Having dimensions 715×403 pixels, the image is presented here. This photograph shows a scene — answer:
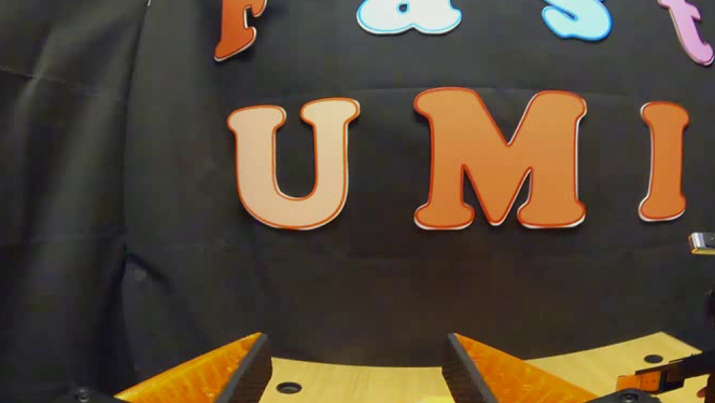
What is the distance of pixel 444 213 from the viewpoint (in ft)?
2.17

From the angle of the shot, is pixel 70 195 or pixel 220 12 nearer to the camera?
pixel 70 195

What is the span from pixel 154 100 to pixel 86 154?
25.5 cm

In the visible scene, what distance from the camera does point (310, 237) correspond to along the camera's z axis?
72.6cm

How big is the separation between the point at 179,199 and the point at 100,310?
39.4cm

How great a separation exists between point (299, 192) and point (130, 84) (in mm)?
671

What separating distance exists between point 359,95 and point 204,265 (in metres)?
0.57

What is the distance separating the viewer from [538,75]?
0.65 m

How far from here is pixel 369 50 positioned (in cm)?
69.9

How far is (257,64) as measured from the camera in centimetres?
74.2

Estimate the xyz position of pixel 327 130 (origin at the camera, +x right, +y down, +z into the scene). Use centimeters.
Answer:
(-6.1, -16.5, 69.5)

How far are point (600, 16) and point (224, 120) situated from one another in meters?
0.99

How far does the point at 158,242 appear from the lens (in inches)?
29.73

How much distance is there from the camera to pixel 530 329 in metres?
0.67

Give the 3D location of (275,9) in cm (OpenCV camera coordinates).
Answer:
(-21.5, -56.2, 74.3)

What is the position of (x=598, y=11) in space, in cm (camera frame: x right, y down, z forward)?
(61.3, -53.9, 58.1)

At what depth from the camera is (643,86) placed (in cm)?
57.0

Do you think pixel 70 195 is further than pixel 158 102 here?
No

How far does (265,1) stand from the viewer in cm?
74.4

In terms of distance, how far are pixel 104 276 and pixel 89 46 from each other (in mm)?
702
